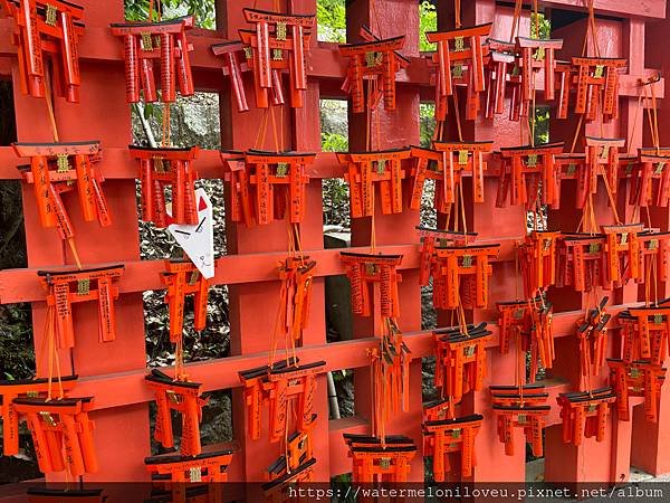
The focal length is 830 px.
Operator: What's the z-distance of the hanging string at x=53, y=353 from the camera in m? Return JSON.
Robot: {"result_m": 1.45}
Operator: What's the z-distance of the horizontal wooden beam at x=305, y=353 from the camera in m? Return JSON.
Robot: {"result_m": 1.64}
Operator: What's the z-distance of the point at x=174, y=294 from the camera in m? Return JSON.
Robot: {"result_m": 1.47}
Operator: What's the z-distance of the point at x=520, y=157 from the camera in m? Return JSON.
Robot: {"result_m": 1.67}
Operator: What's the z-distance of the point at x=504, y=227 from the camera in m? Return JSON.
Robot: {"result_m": 1.82}
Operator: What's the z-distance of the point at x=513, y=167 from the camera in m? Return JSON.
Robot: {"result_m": 1.68}
